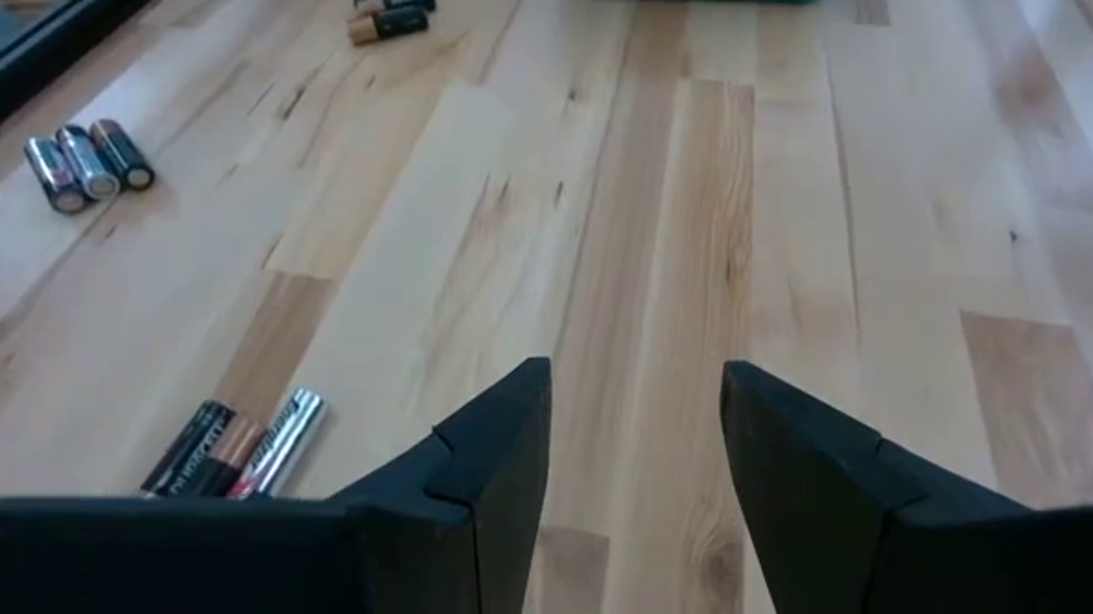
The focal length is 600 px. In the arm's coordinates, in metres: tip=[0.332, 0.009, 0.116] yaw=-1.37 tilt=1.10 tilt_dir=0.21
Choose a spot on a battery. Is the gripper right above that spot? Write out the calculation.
Battery: at (47, 155)
Spot straight below the gripper: (627, 577)
Offset right in the picture: about -0.272 m
Offset up in the picture: about 0.181 m
Picture right, in the arm's axes = (cos(yaw), sin(yaw)) = (cos(-1.37), sin(-1.37)) = (0.199, -0.980)
Picture up, in the arm's axes = (-sin(yaw), cos(yaw)) = (0.980, 0.199)
Move = offset right * picture right + offset up * picture up = -0.272 * (0.199, -0.980) + 0.181 * (0.980, 0.199) = (0.123, 0.303) m
Target = tip + move = (0.332, 0.009) + (0.123, 0.303) = (0.455, 0.312) m
Length of the move = sqrt(0.123^2 + 0.303^2) = 0.327 m
Lined up (within 0.02 m)? 0.327 >= 0.02, so no
